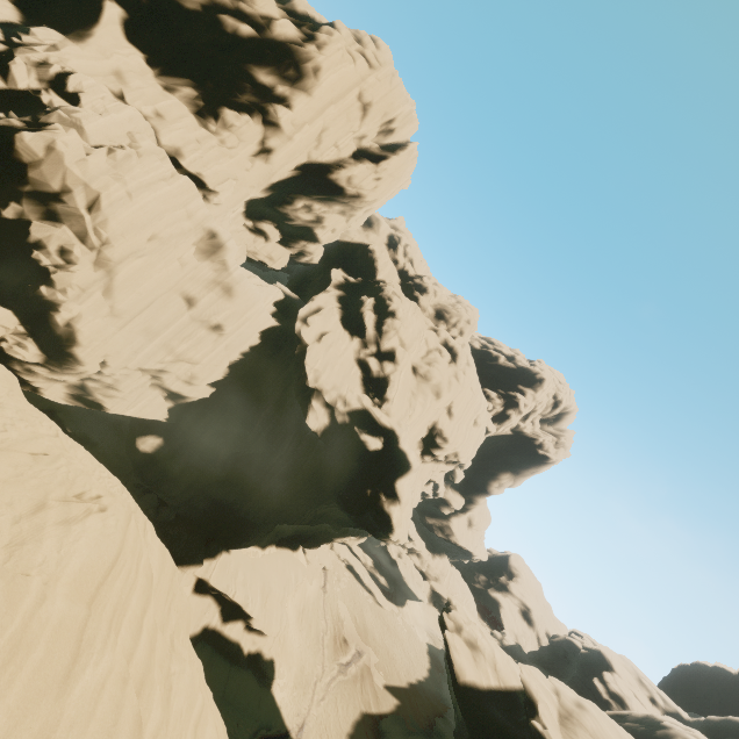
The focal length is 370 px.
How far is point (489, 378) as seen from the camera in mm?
60191

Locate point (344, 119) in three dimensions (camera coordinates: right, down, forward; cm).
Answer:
(-195, -2004, 2971)

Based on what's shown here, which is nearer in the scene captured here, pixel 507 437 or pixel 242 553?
pixel 242 553

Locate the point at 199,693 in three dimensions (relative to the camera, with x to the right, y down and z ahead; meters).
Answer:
(-5.21, 9.94, 11.45)

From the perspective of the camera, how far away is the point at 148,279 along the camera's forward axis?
23132 millimetres

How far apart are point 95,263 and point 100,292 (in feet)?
5.98

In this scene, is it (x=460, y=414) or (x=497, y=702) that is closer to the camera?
(x=497, y=702)

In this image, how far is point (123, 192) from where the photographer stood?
20432 millimetres

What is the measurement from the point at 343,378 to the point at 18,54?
27133 mm

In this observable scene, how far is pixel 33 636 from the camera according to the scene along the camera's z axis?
599cm

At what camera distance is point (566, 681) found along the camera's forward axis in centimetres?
5311

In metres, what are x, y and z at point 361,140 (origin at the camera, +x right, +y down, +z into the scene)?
(-0.63, -20.88, 33.79)

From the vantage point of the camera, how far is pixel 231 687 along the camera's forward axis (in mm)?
29464

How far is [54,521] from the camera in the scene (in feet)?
26.6

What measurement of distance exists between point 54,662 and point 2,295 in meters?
22.5

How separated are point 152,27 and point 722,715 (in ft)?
335

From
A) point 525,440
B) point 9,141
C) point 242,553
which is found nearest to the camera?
point 9,141

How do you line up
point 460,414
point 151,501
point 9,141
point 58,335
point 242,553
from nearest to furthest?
point 9,141, point 58,335, point 151,501, point 242,553, point 460,414

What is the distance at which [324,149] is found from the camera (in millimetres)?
31329

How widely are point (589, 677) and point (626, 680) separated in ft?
15.0

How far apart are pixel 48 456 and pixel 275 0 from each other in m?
33.5

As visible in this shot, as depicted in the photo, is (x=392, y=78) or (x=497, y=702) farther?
(x=392, y=78)

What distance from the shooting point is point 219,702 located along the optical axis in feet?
91.7
